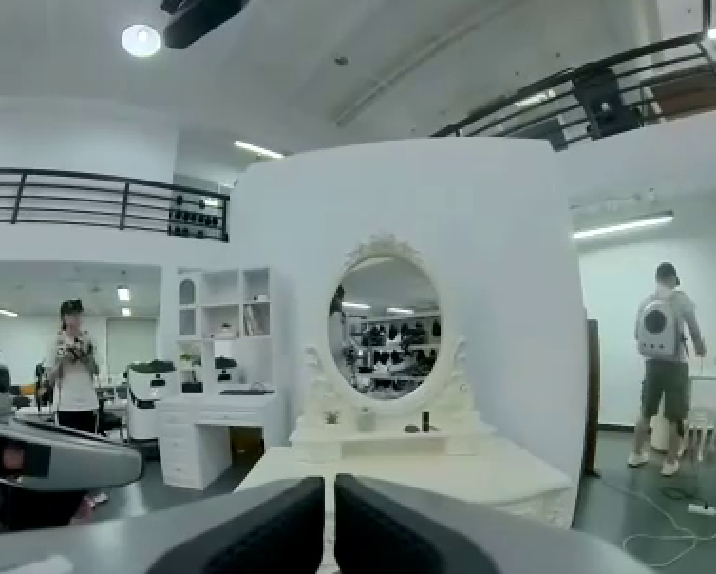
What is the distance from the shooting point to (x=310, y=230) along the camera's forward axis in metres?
2.27

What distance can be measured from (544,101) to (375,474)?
3725mm

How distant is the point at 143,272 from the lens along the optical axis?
11.469 ft

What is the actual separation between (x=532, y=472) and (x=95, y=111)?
5.98 metres

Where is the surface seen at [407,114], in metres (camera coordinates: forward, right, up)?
(5.395, 1.007, 3.382)

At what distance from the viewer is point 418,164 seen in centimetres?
164.1

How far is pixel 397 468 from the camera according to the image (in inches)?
32.23

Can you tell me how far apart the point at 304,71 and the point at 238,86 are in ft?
3.65

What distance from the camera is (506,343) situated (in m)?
1.17

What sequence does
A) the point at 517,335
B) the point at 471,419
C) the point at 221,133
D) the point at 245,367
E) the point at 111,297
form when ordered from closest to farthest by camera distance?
1. the point at 471,419
2. the point at 517,335
3. the point at 245,367
4. the point at 111,297
5. the point at 221,133

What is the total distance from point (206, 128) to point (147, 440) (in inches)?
187.08

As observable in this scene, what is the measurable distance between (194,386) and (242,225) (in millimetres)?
1937

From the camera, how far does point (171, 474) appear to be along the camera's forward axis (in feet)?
5.61

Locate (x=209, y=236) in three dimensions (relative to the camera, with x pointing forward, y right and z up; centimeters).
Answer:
(417.2, -228.9, 84.7)

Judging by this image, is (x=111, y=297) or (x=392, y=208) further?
(x=111, y=297)

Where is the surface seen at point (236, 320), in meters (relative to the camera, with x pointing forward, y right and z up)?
(2.360, -1.061, -0.274)

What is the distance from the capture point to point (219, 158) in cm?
464.7

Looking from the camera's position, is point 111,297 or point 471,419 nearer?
point 471,419

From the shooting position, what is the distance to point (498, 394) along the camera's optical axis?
1.14 meters

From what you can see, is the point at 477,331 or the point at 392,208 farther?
the point at 392,208

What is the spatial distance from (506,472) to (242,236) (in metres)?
3.28

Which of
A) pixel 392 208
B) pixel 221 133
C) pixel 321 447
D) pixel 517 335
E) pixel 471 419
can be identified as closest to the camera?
pixel 321 447

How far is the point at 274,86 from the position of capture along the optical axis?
4.47m
